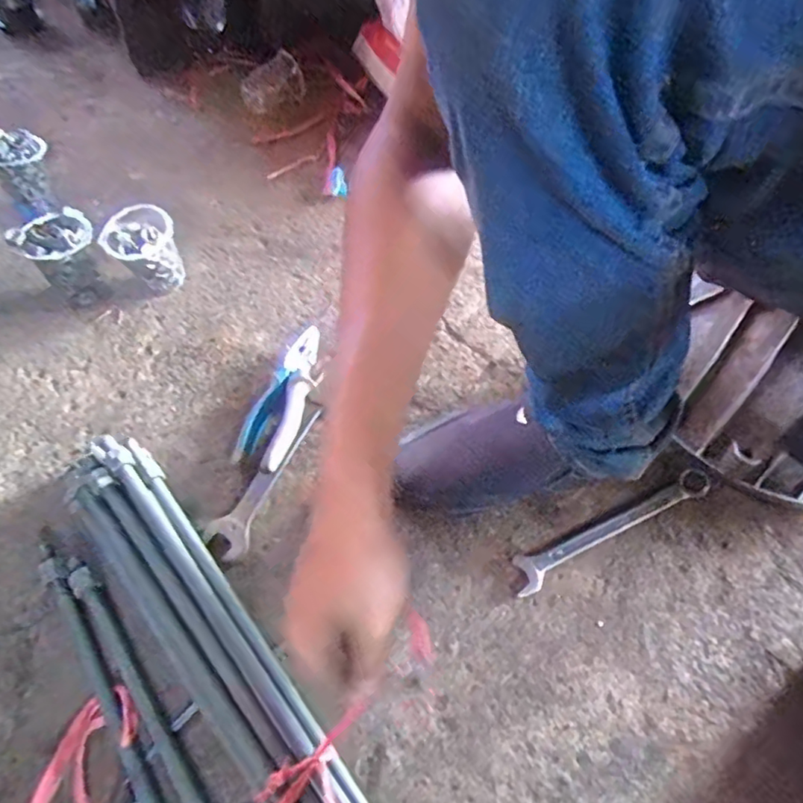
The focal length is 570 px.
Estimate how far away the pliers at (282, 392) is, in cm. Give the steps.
Opposite edges: (316, 326), (239, 465)
Real size across the line of sight ≈ 15.9 cm
Size in the image = √((316 − 239)² + (465 − 326)²) = 159 px
Distance from the camera = focal length × real size ÷ size in the image = 570 × 15.9 ÷ 159 = 57.0 cm
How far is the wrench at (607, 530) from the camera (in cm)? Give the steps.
Opposite edges: (521, 575), (709, 478)
Real size across the line of sight ≈ 19.2 cm
Size in the image = √((709 − 521)² + (575 − 478)²) = 212 px
Distance from the camera = focal length × real size ÷ size in the image = 570 × 19.2 ÷ 212 = 51.6 cm
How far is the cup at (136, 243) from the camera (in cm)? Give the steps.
Opposite edges: (106, 222), (183, 283)
Real size across the line of sight ≈ 11.1 cm
Size in the image = √((183 − 106)² + (283 − 222)²) = 98 px
Distance from the camera = focal length × real size ÷ size in the image = 570 × 11.1 ÷ 98 = 64.6 cm
